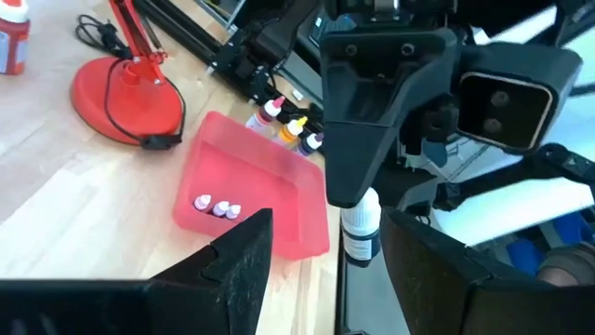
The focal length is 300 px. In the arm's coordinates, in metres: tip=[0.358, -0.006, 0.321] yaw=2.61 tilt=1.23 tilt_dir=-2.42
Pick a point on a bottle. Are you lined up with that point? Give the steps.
Bottle: pixel (361, 231)
Spot straight below the gripper: below the image
Error right in the image ≈ 0.028 m
Error up in the image ≈ 0.011 m
Image right, in the arm's axes = (cos(yaw), sin(yaw)) = (cos(2.61), sin(2.61)) = (-0.862, 0.507)
Image up, in the arm's axes = (-sin(yaw), cos(yaw)) = (-0.507, -0.862)
Move = error right * image right + error up * image up = 0.028 * (-0.862, 0.507) + 0.011 * (-0.507, -0.862) = (-0.030, 0.005) m
Target = tip + move = (0.358, -0.006) + (-0.030, 0.005) = (0.328, -0.001) m
Distance to move = sqrt((-0.030)^2 + 0.005^2) = 0.030 m
Lined up (within 0.02 m)? 0.030 >= 0.02, so no
